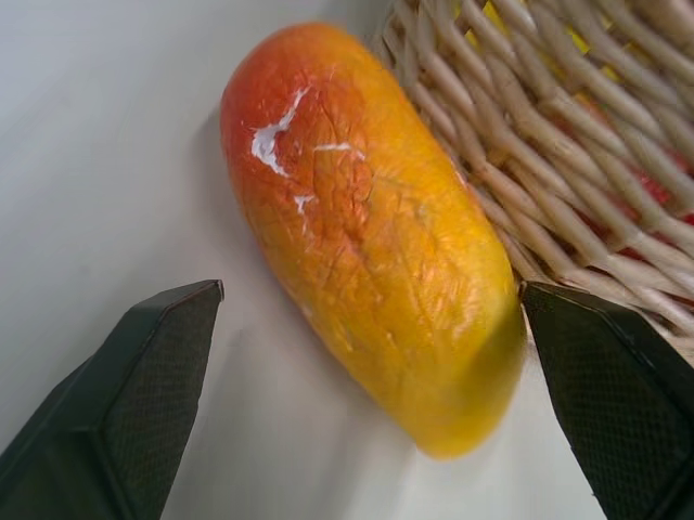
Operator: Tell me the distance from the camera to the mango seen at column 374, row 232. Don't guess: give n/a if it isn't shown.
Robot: It's 8.6 cm away.
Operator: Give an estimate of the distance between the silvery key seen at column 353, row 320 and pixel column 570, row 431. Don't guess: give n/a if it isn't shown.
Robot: n/a
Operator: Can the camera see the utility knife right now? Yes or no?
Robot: No
